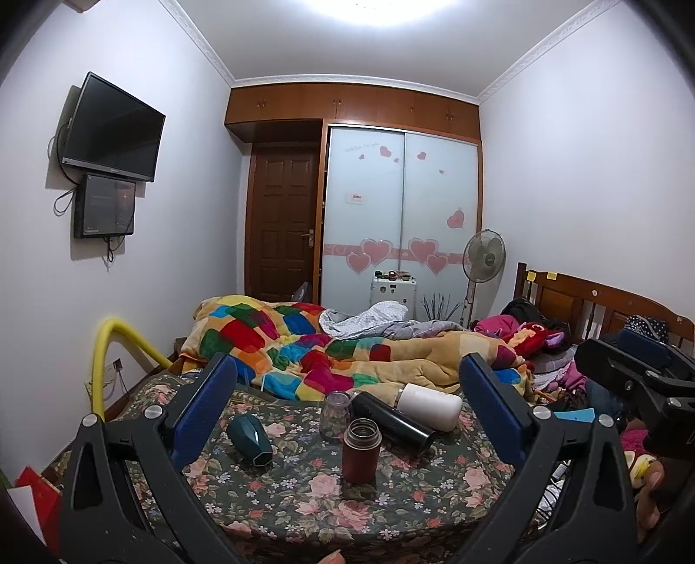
Looking at this photo, what's the depth of point (443, 97)? Answer: 2160 mm
Looking at this photo, what's the depth of point (205, 136)? Answer: 1864 mm
Looking at this photo, what's the depth of point (278, 351)? Answer: 1035 mm
Looking at this photo, what's the depth of point (325, 432)? Answer: 488 mm
Looking at this photo, what's the depth of point (575, 280)? Answer: 1078 mm
Looking at this photo, what's the depth of point (351, 90)? Answer: 2142 mm
please estimate depth for point (164, 99) Answer: 1148 mm
how far away is point (443, 97) from point (325, 432) Answer: 2944 mm
